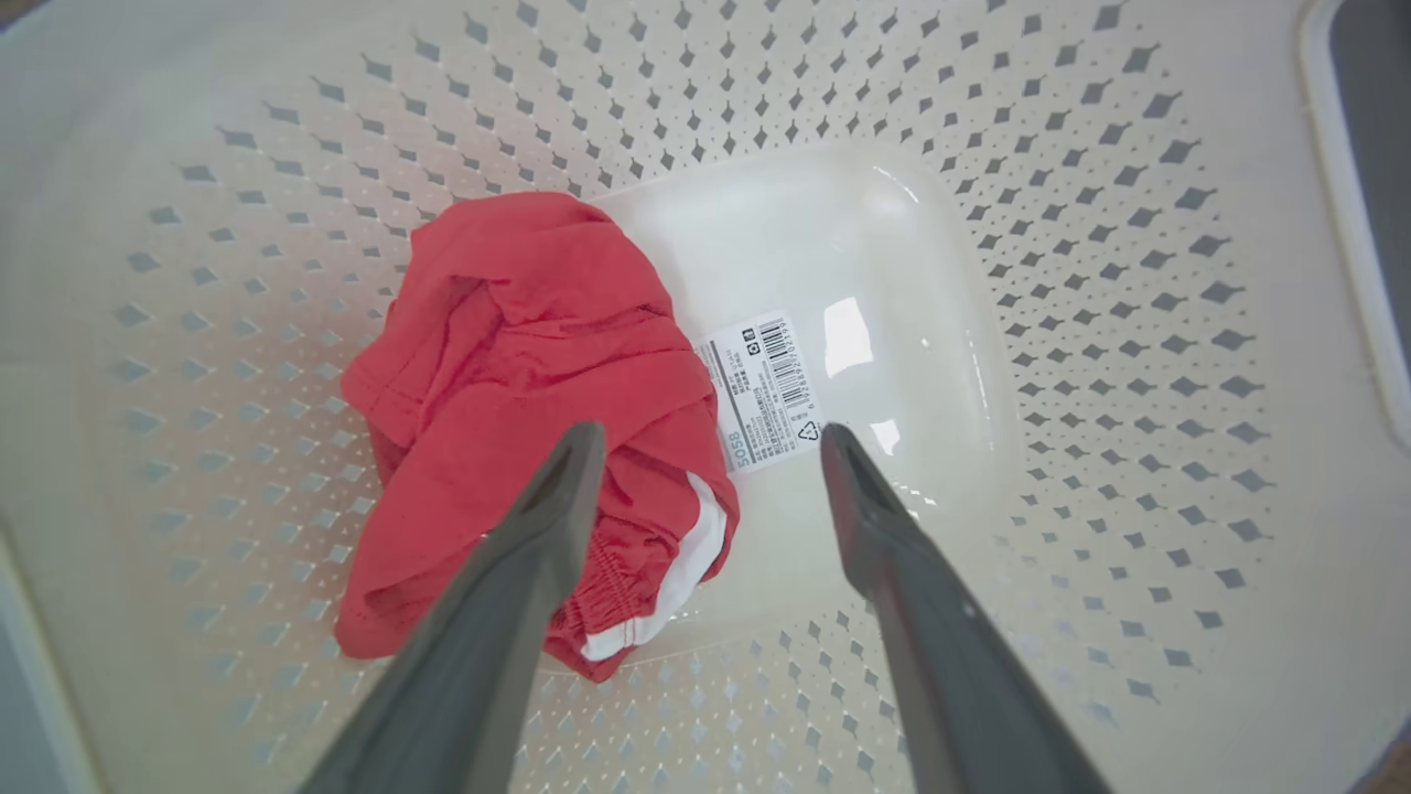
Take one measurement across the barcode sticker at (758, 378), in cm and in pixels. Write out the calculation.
Real size: about 6.9 cm
Edge pixels: (744, 322), (779, 460)
Size in the image = sqrt((779 - 744)^2 + (460 - 322)^2) = 142 px
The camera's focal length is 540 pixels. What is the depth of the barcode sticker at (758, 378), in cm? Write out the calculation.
Depth = focal length * real size / size in the image = 540 * 6.9 / 142 = 26.2 cm
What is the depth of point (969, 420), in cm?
25.2
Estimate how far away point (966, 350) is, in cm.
24.9
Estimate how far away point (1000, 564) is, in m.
0.194
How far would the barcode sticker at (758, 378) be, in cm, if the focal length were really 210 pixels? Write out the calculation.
Depth = focal length * real size / size in the image = 210 * 6.9 / 142 = 10.2 cm
